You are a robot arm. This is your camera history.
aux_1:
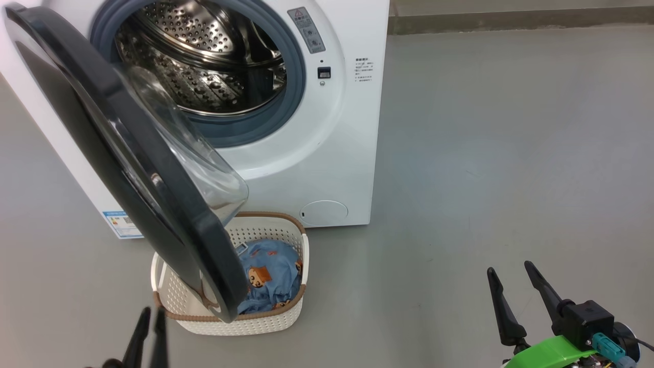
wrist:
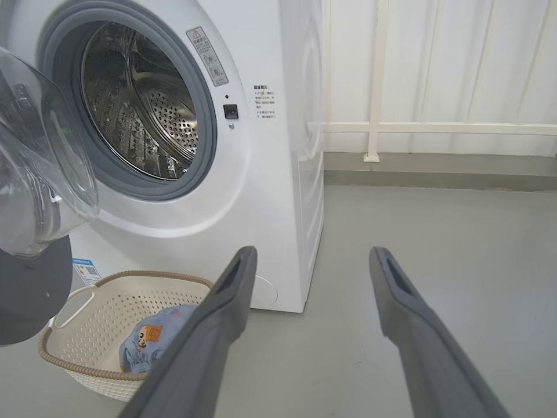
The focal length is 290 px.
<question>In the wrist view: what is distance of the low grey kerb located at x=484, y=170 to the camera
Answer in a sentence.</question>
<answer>Looking through the camera, the low grey kerb located at x=484, y=170 is about 112.8 centimetres away.</answer>
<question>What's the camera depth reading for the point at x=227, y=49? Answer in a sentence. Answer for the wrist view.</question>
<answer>The point at x=227, y=49 sits 41.0 centimetres from the camera.</answer>
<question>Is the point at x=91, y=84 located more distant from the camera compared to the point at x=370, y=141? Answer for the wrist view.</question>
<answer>No.</answer>
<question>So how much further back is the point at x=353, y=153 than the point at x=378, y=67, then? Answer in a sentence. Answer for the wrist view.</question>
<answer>The point at x=353, y=153 is more remote from the camera than the point at x=378, y=67 by 26.4 centimetres.</answer>
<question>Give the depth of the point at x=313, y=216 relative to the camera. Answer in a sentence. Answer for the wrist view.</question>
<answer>Along the camera's viewing axis, the point at x=313, y=216 is 70.8 centimetres out.</answer>
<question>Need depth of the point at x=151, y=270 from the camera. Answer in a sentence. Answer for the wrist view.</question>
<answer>The camera sees the point at x=151, y=270 at a depth of 67.5 centimetres.</answer>
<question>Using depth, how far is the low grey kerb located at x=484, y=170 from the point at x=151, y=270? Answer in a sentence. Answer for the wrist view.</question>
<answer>The segment joining the low grey kerb located at x=484, y=170 and the point at x=151, y=270 has a length of 127.0 centimetres.</answer>
